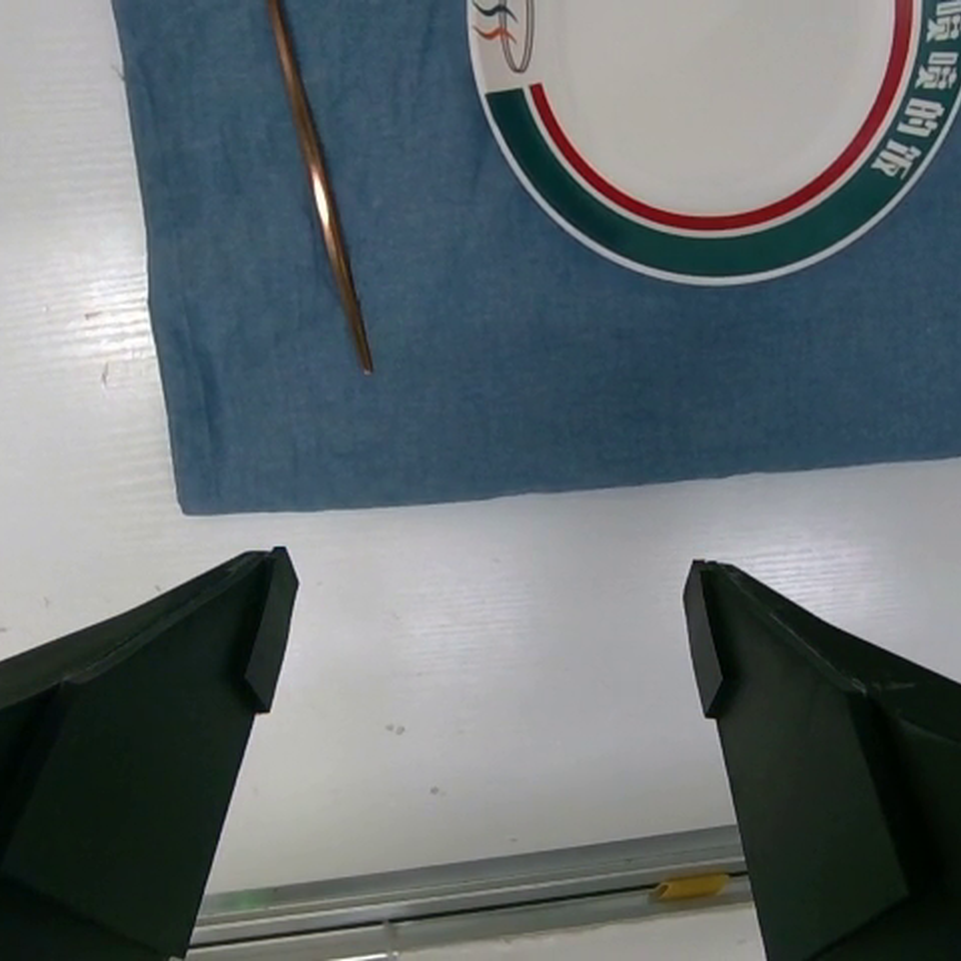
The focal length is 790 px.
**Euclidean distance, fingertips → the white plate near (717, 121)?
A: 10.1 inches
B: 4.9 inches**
A: 10.1 inches

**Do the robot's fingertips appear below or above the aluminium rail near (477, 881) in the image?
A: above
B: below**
A: above

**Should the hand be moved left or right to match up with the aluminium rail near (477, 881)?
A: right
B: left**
B: left

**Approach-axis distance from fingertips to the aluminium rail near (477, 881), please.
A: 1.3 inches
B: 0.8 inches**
B: 0.8 inches

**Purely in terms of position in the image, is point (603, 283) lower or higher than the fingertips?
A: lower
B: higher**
B: higher

